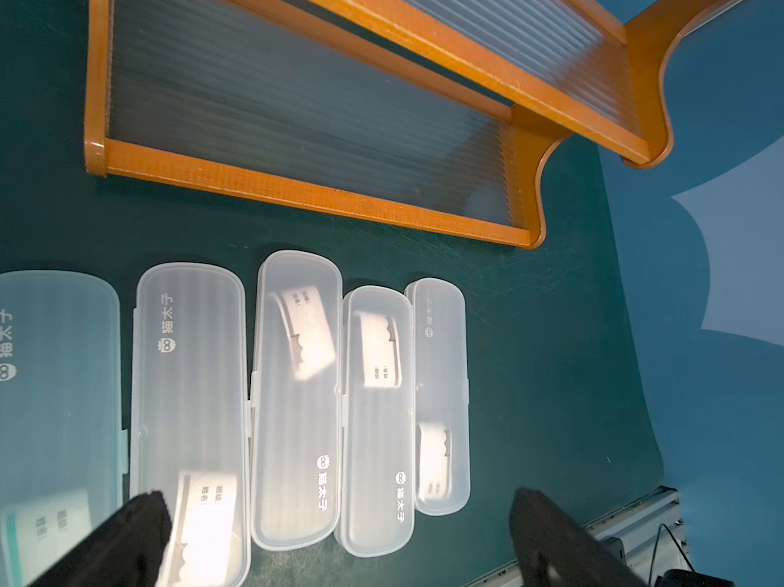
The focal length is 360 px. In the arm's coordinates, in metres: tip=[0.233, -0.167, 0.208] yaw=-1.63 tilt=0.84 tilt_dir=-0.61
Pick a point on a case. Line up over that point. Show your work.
Case: at (188, 408)
Going straight down, the gripper lands at: (210, 415)
Error right in the image ≈ -0.014 m
Error up in the image ≈ 0.006 m
Image right, in the arm's axes = (cos(yaw), sin(yaw)) = (cos(-1.63), sin(-1.63)) = (-0.059, -0.998)
Image up, in the arm's axes = (-sin(yaw), cos(yaw)) = (0.998, -0.059)
Move = error right × image right + error up × image up = -0.014 × (-0.059, -0.998) + 0.006 × (0.998, -0.059) = (0.007, 0.014) m
Goal = tip + move = (0.233, -0.167) + (0.007, 0.014) = (0.240, -0.153) m
Length of the move = √(0.007² + 0.014²) = 0.016 m
Lined up before the move (within 0.02 m)? 0.016 < 0.02, so yes
